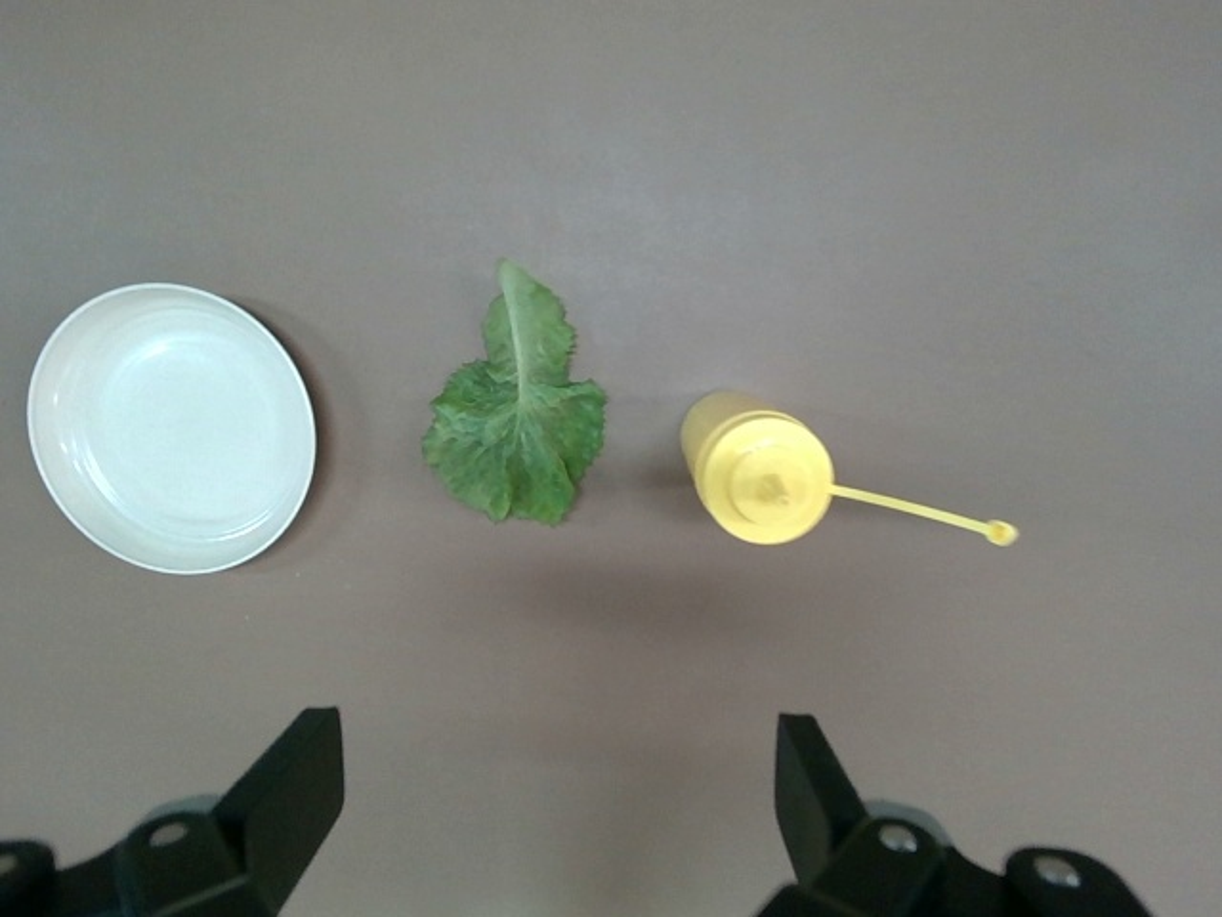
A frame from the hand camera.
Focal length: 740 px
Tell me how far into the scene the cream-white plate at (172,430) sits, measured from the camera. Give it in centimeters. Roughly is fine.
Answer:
Depth: 51 cm.
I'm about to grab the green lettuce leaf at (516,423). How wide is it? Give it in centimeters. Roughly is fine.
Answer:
It measures about 11 cm.
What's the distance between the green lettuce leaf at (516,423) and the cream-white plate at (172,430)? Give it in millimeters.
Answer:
roughly 245 mm
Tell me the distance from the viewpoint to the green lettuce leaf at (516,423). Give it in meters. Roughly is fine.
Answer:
Roughly 0.50 m.
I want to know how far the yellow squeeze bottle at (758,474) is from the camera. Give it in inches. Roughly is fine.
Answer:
The camera is 13 in from the yellow squeeze bottle at (758,474).
